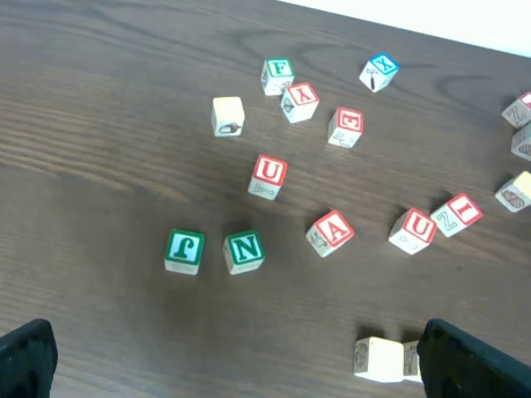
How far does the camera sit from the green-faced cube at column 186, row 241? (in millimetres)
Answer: 333 mm
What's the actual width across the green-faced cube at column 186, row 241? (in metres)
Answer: 0.029 m
